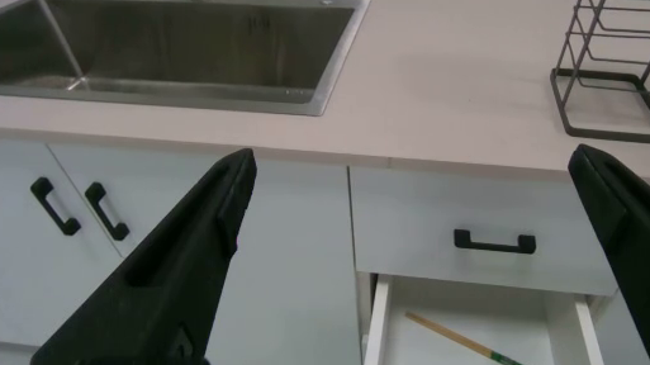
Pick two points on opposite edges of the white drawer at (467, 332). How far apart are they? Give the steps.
Real size ≈ 32.3 cm
Edge pixels: (368, 333), (593, 331)
Apparent size = √((593 − 368)² + (333 − 331)²) = 225 px
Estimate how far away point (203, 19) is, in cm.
82.9
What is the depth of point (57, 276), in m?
0.717
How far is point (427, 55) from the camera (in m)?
0.637
